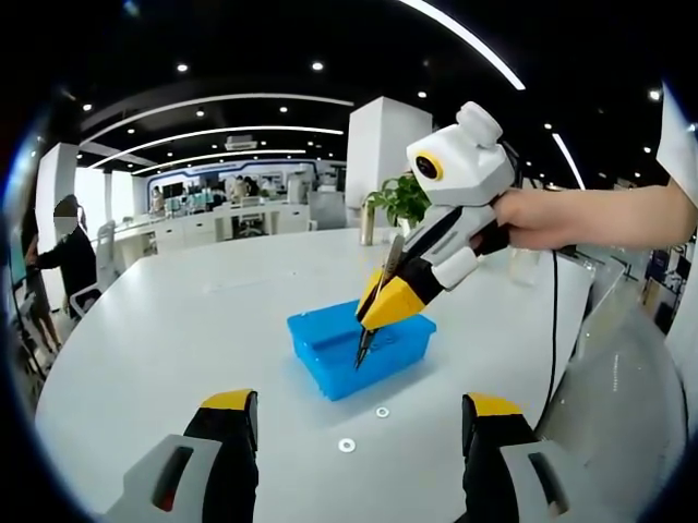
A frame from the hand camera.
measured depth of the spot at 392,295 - 16.5 centimetres.
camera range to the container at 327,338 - 33.4 centimetres.
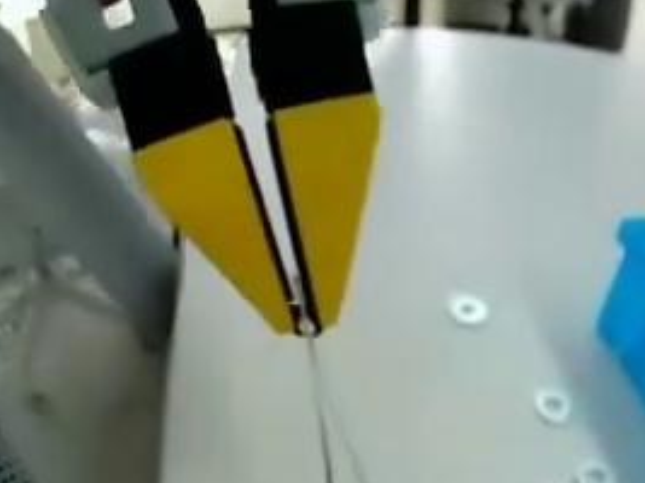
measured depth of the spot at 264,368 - 19.1 centimetres.
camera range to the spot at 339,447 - 16.1 centimetres.
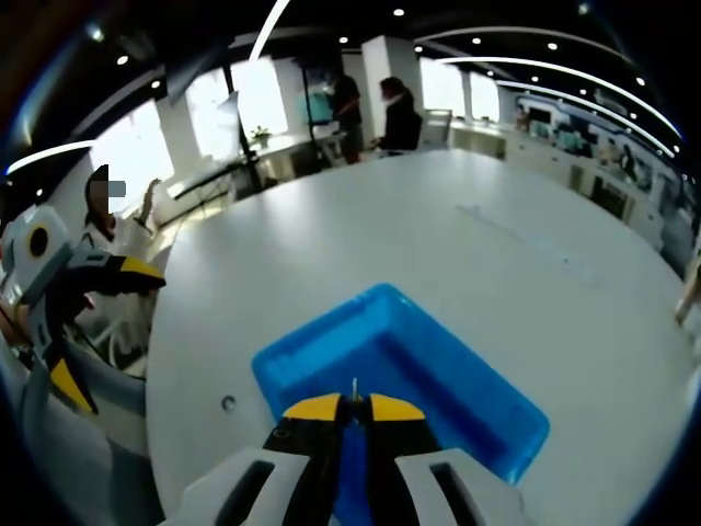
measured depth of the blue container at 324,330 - 16.9 centimetres.
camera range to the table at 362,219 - 39.8 centimetres.
